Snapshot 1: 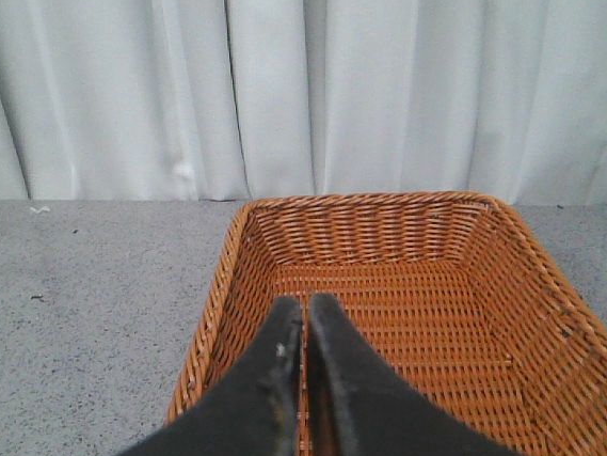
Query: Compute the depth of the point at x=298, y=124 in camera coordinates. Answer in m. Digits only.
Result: 0.59
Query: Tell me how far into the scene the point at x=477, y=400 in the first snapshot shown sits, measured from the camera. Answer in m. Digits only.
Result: 0.34
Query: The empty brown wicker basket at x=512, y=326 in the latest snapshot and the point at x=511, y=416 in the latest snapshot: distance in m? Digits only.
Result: 0.07
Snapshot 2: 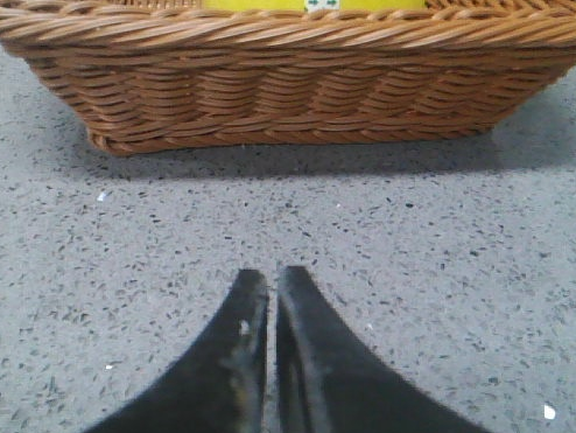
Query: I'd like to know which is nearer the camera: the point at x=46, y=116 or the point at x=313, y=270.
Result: point at x=313, y=270
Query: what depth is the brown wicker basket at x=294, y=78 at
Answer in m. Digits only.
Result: 0.20
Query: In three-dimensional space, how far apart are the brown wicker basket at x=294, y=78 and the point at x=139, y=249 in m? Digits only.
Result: 0.08
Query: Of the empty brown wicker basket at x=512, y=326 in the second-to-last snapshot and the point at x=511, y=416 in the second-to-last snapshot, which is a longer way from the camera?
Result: empty brown wicker basket at x=512, y=326 in the second-to-last snapshot
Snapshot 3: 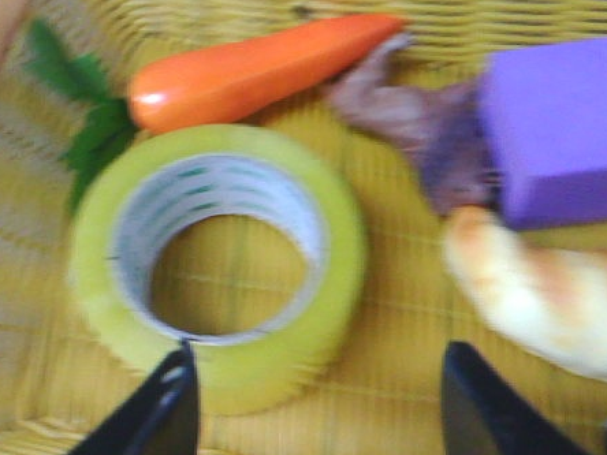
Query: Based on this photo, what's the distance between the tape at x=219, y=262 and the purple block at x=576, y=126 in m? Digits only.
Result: 0.17
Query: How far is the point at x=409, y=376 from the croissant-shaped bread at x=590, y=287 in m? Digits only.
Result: 0.08
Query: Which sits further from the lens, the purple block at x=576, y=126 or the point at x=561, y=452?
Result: purple block at x=576, y=126
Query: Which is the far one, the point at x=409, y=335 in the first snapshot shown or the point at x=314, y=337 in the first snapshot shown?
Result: point at x=409, y=335 in the first snapshot shown
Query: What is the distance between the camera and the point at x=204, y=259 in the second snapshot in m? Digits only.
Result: 0.19
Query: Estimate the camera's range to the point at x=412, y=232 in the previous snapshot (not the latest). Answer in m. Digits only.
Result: 0.21
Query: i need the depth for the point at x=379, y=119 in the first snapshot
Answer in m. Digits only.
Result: 0.59
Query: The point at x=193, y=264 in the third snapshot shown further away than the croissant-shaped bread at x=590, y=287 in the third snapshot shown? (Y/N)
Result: Y
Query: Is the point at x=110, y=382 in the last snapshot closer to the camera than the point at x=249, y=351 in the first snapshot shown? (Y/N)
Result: N
